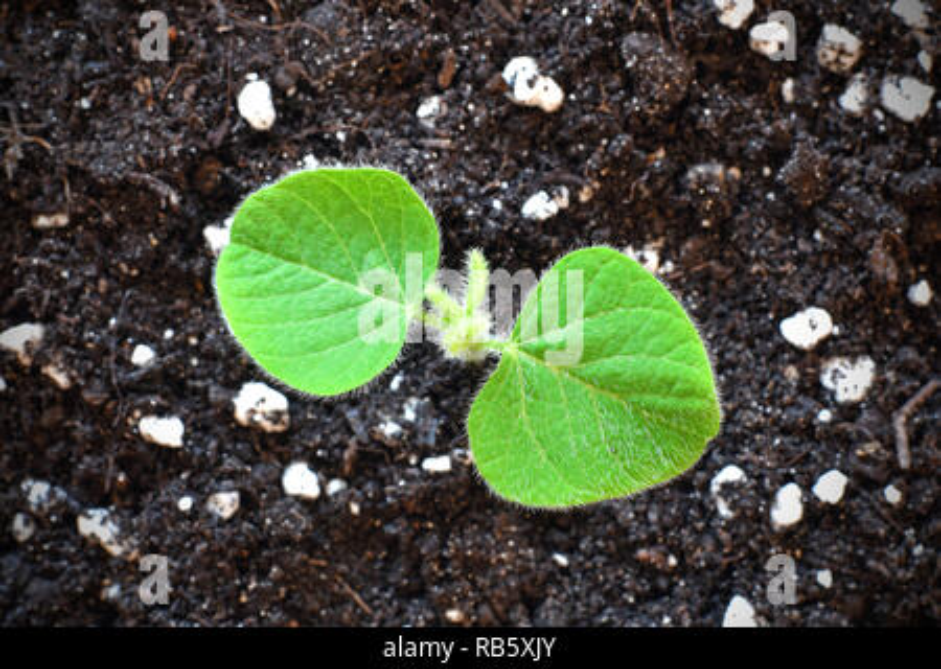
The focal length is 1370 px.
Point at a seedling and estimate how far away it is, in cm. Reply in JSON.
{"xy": [555, 360], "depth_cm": 13.9}
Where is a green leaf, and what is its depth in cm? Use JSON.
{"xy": [594, 389], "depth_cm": 13.8}
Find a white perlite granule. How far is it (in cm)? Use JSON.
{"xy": [847, 377], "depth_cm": 15.8}
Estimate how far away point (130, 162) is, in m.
0.156
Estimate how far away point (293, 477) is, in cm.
15.8
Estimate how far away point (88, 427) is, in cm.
16.0
